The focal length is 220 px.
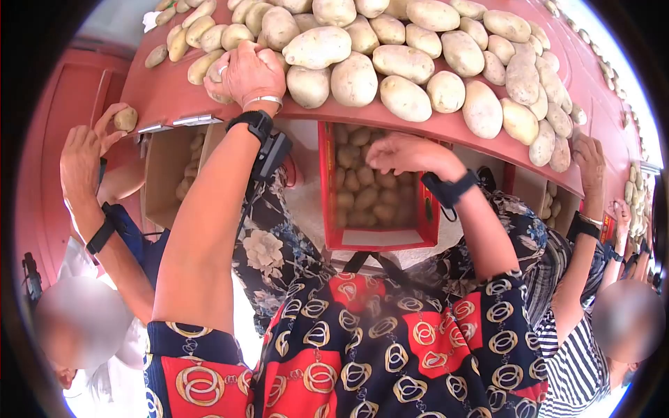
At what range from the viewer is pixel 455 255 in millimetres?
367

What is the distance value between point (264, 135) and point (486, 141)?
1.043ft

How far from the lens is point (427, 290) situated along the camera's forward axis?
37.2cm

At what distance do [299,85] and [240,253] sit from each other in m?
0.244

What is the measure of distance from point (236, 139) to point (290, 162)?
0.452 metres

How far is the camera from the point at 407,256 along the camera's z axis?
0.752m

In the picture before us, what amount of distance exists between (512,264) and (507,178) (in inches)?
23.95

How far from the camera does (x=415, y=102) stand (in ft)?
0.745

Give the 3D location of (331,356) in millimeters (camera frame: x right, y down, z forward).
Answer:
(-10, 133, 185)

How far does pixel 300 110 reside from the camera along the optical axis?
0.909 ft

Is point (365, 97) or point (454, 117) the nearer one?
point (365, 97)

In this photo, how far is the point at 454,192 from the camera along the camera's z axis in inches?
10.25

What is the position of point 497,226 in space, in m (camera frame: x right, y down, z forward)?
(0.209, 0.004, 0.233)

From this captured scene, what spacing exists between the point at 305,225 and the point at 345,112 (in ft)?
1.688

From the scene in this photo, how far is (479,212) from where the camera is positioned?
0.240m

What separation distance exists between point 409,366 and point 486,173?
71.3cm

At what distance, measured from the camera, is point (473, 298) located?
24.2 cm

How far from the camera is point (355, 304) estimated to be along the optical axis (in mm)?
284

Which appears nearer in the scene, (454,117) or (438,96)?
(438,96)

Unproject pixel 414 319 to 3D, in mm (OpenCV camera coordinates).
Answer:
(88, 116, 228)
